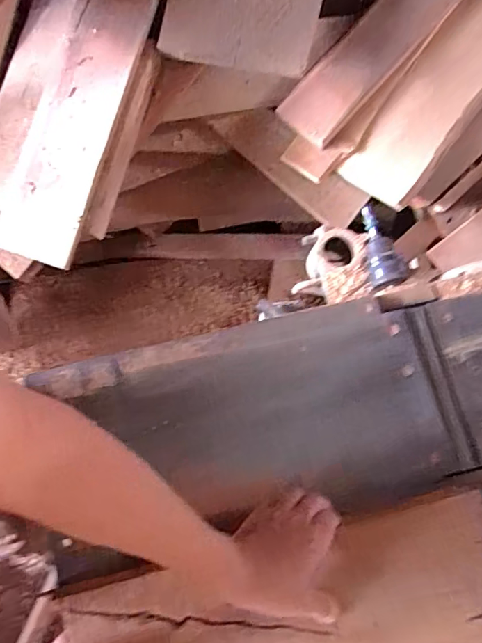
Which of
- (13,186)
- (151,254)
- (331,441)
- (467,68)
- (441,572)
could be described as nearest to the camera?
(441,572)

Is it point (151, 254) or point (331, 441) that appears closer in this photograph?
point (331, 441)

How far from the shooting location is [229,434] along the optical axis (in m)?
0.596

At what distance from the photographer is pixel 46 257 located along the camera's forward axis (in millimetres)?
842

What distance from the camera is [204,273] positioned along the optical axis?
1277 millimetres

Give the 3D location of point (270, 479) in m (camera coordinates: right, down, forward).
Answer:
(0.034, 0.190, 0.584)

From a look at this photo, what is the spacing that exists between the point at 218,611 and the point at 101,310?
0.904 meters

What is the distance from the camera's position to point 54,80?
2.800 feet

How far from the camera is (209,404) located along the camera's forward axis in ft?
1.967

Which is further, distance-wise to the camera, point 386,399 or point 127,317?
point 127,317

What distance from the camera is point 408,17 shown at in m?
1.009

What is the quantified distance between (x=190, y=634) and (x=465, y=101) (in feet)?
3.462

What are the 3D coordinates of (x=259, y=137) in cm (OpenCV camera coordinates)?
(3.7, -38.9, 102.3)

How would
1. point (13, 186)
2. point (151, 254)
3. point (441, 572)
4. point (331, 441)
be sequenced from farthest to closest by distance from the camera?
point (151, 254), point (13, 186), point (331, 441), point (441, 572)

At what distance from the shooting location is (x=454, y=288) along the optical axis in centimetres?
66.5

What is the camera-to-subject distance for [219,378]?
1.989 feet

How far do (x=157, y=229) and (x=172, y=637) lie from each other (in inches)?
36.68

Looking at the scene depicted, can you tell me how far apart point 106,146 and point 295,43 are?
0.399m

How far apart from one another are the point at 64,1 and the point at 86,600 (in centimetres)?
98.4

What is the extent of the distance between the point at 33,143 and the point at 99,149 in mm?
135

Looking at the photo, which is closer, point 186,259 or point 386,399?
point 386,399

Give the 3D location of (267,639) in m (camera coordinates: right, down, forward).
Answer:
(0.026, 0.322, 0.489)

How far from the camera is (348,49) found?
3.317 ft
